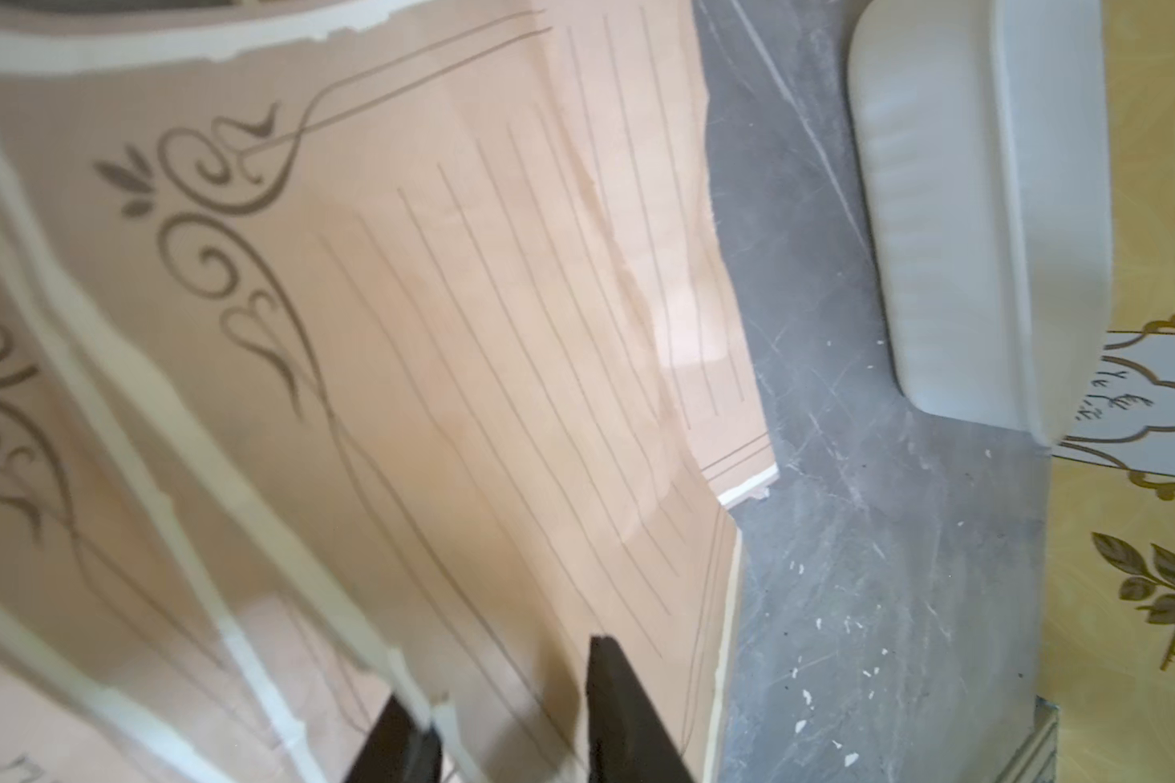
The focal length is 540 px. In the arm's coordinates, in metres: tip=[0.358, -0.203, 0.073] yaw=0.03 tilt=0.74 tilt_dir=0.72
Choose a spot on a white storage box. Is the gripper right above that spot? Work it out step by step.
White storage box: pixel (968, 172)
Going straight down, the gripper lands at: (381, 558)
Gap right in the picture ≈ 0.251 m
Gap up in the picture ≈ 0.127 m
Picture right, in the arm's axes = (cos(yaw), sin(yaw)) = (cos(0.03), sin(0.03)) = (1.000, 0.030)
Picture up, in the arm's axes = (-sin(yaw), cos(yaw)) = (-0.030, 1.000)
Move = gap right × picture right + gap up × picture up = 0.251 × (1.000, 0.030) + 0.127 × (-0.030, 1.000) = (0.247, 0.135) m
New position = tip + move = (0.358, -0.203) + (0.247, 0.135) = (0.605, -0.068) m
Distance to move = √(0.247² + 0.135²) = 0.281 m
Lined up (within 0.02 m)? 0.281 ≥ 0.02, so no
